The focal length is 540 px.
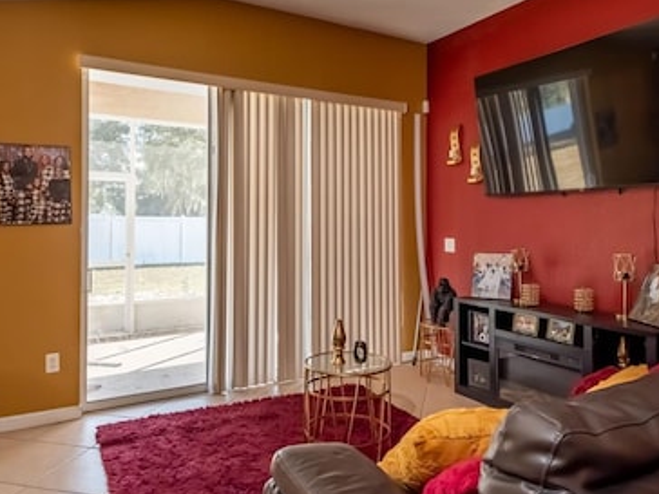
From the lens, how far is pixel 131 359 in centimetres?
485

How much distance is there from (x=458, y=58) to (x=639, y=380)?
3.83 metres

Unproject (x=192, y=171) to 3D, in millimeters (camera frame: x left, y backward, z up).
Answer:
(1532, -5980, 864)

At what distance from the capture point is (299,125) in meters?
4.06

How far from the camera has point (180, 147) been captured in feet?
19.3

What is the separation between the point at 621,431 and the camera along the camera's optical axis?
35.5 inches

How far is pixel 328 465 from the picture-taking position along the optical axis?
4.76 feet

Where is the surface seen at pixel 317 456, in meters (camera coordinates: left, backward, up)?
(0.03, -1.50, -0.55)

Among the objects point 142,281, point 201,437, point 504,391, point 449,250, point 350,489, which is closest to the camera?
point 350,489

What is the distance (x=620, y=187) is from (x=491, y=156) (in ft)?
3.24

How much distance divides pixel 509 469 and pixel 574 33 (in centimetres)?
339

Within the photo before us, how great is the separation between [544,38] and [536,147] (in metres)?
0.80

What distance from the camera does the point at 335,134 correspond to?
13.9ft

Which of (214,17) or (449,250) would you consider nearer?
(214,17)

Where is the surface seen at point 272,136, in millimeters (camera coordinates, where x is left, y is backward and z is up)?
(424, -3948, 827)

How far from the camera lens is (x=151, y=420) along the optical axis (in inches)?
131

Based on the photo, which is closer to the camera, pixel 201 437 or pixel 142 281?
pixel 201 437

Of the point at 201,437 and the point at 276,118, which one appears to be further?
the point at 276,118

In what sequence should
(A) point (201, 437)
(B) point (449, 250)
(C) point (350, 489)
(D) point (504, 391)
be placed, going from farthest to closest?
(B) point (449, 250) → (D) point (504, 391) → (A) point (201, 437) → (C) point (350, 489)

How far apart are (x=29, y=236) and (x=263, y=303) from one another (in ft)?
5.24

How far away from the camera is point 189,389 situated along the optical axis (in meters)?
3.93

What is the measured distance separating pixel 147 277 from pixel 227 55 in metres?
2.99

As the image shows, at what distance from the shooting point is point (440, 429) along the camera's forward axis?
143 cm
